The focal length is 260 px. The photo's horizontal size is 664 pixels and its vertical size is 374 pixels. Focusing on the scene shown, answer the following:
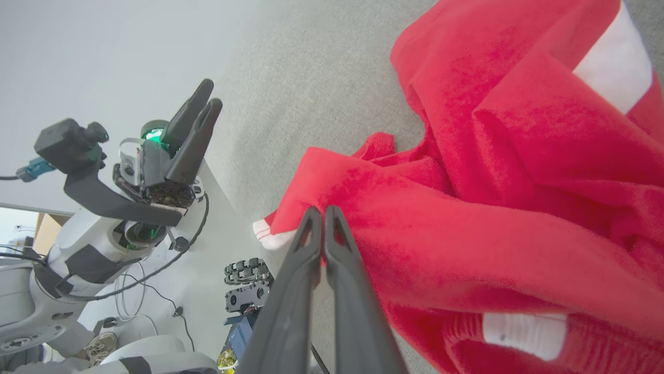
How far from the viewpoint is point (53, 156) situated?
0.607ft

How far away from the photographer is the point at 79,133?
7.67 inches

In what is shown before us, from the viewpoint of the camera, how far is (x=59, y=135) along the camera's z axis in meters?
0.183
